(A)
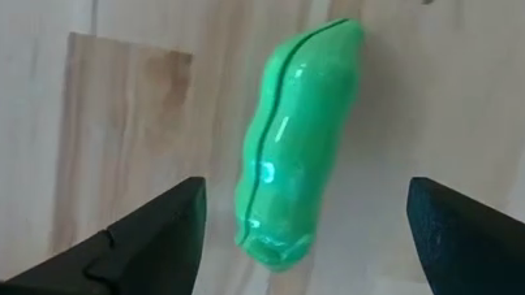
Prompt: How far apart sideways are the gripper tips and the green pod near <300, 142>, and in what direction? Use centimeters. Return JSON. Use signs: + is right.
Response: {"right_cm": -0.3}

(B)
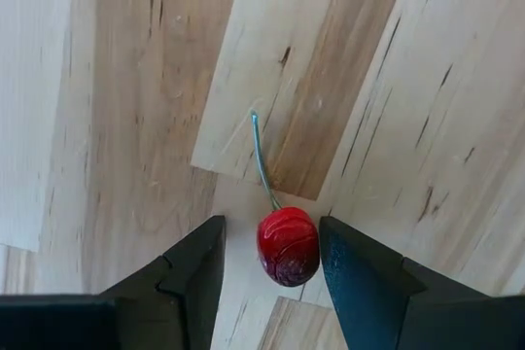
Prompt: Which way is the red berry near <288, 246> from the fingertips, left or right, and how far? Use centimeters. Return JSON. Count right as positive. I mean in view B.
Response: {"right_cm": 0.2}

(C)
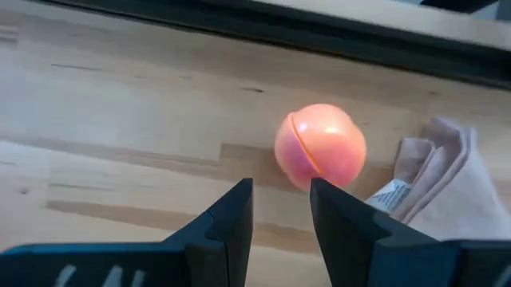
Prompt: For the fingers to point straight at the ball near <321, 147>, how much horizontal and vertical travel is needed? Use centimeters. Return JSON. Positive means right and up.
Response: {"right_cm": 2.3, "up_cm": 0.5}

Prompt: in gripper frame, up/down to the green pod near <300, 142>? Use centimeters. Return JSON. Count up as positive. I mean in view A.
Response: {"up_cm": 0.5}

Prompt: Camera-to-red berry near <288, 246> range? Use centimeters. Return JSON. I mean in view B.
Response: {"result_cm": 9.8}

